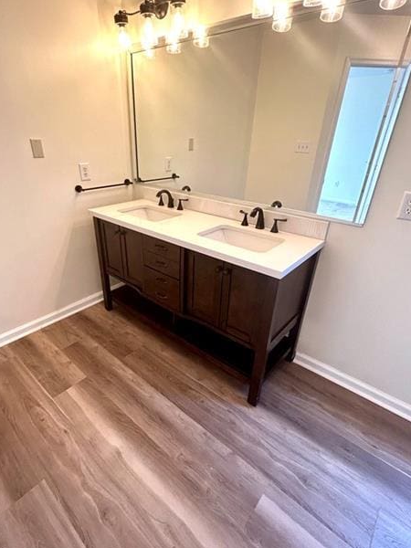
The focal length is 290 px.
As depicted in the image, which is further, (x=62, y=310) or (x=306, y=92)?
(x=62, y=310)

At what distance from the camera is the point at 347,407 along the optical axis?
5.30 ft

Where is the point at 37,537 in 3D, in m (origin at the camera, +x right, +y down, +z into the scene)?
(-0.61, 0.96, 1.00)

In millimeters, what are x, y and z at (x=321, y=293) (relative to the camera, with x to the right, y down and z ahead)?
(646, 112, 1679)

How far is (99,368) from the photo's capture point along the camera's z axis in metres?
1.74

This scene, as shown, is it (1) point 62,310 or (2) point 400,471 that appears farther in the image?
(1) point 62,310

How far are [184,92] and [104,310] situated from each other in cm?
172

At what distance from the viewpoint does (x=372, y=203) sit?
1.41 m

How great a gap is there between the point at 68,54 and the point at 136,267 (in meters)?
1.36

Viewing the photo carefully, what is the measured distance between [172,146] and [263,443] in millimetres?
1979

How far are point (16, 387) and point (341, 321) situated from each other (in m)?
1.88

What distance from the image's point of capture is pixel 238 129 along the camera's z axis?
1810 mm

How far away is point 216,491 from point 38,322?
164 centimetres

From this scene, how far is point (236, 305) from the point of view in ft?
4.84

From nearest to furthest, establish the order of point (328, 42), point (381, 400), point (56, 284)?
point (328, 42) < point (381, 400) < point (56, 284)

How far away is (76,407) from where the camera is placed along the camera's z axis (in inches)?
58.6

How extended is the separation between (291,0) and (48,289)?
7.15 feet

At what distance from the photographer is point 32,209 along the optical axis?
1801 mm

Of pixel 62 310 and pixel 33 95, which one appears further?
pixel 62 310

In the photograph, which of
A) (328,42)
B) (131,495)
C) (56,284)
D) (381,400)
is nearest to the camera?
(131,495)

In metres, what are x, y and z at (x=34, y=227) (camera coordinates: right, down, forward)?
(-1.15, -0.31, 1.84)

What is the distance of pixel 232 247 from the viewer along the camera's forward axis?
57.9 inches

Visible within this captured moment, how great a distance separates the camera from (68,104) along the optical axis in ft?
5.85
